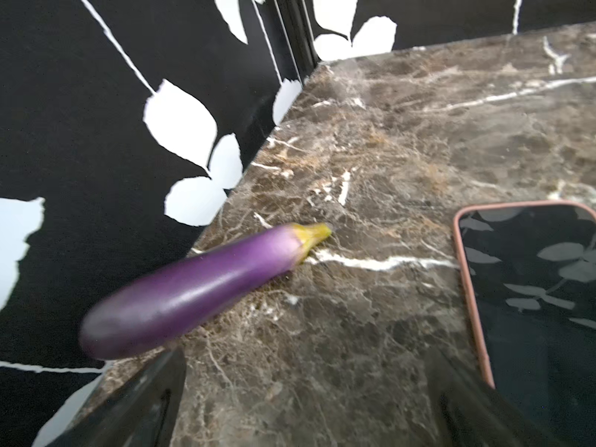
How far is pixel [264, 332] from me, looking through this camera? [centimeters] It's about 18.3 centimeters away.
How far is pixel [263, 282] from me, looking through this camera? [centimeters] It's about 19.1 centimeters away.
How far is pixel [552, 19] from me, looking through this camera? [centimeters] It's about 27.8 centimeters away.
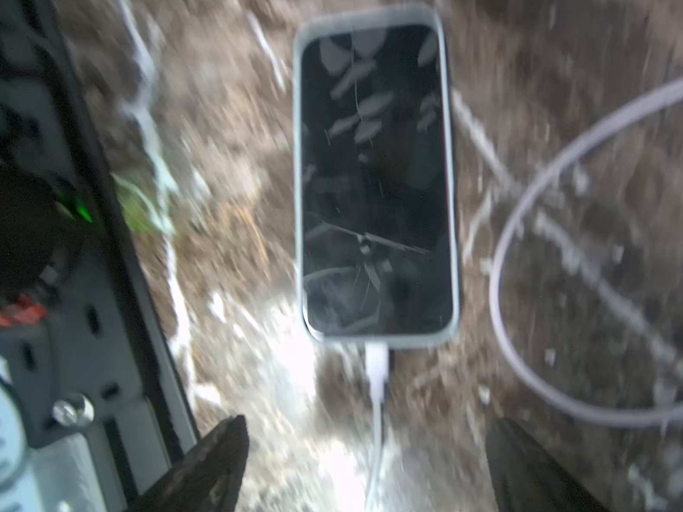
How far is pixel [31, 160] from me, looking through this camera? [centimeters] It's about 17.9 centimeters away.
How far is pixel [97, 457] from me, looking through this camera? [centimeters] It's about 15.6 centimeters away.
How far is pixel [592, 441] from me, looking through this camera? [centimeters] It's about 11.8 centimeters away.
